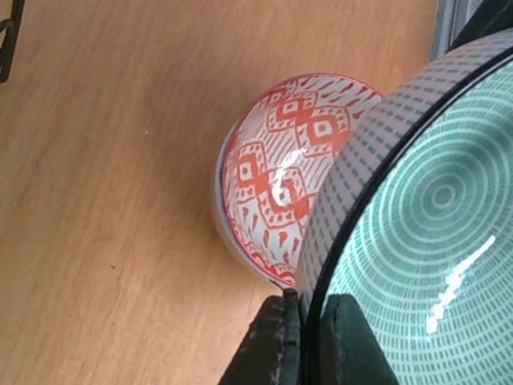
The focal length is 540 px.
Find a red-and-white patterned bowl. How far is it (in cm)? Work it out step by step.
Pixel: (283, 171)
Endpoints: (239, 256), (322, 75)
Span in pixels = √((322 − 239)² + (256 − 75)²) = 199 px
Actual span ≈ 10.5 cm
Depth = focal length × actual span ÷ span in pixels = 540 × 10.5 ÷ 199 = 28.5 cm
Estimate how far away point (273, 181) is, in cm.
27.0
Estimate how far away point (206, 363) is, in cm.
31.3
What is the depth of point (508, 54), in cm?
8.7
